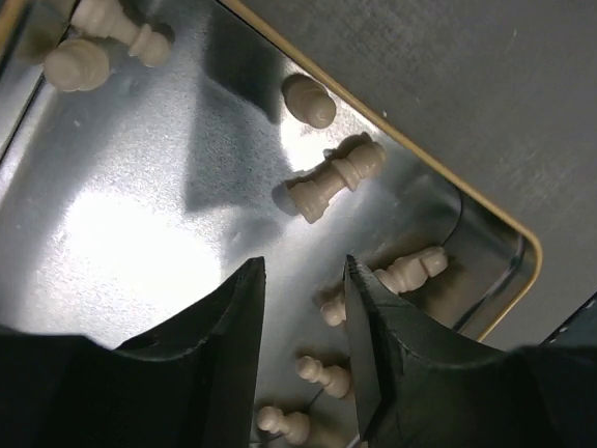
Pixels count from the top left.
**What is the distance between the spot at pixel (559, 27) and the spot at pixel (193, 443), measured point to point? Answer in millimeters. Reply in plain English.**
roughly 209mm

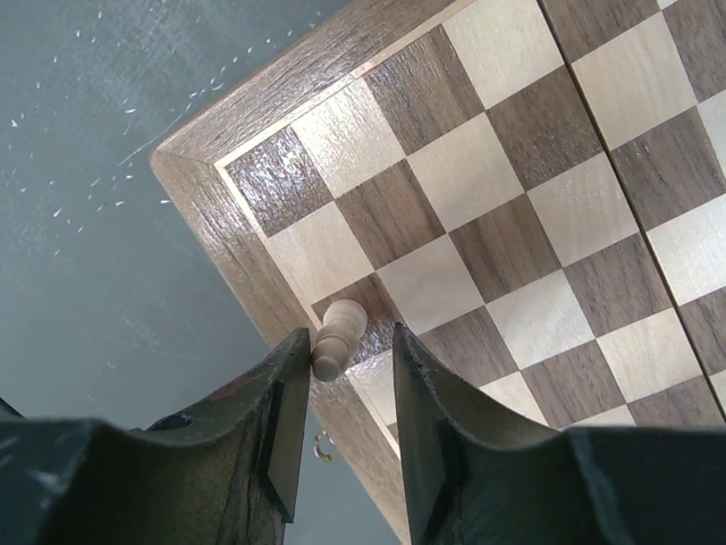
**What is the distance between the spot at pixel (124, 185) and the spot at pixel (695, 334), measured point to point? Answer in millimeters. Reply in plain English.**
roughly 238mm

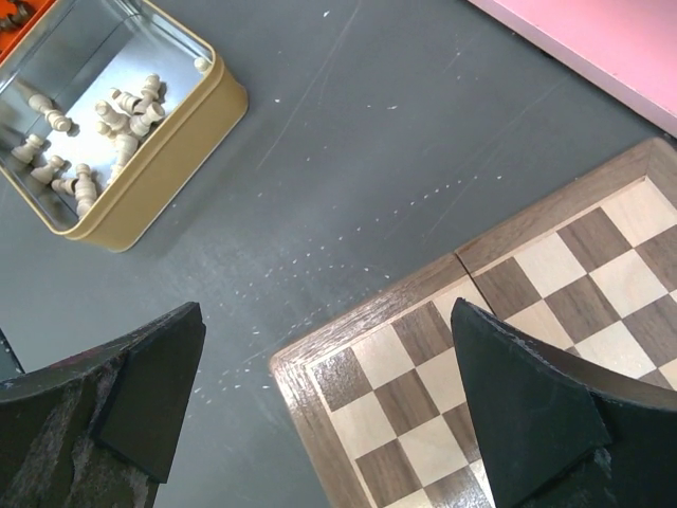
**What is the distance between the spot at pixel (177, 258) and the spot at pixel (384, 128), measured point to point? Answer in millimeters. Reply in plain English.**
roughly 197mm

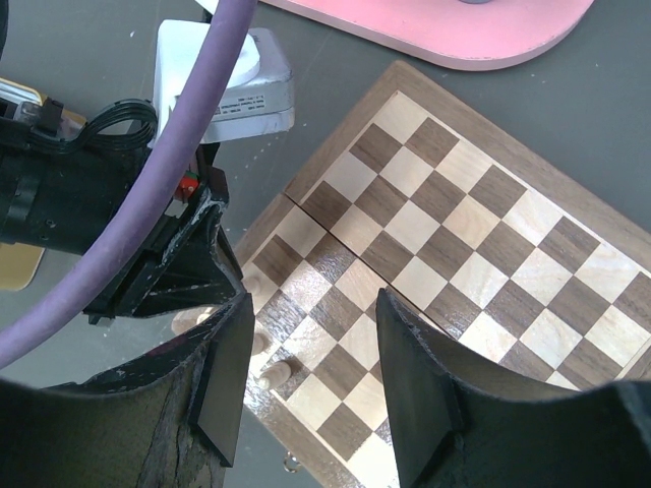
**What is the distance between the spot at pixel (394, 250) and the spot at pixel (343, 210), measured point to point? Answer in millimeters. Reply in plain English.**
roughly 49mm

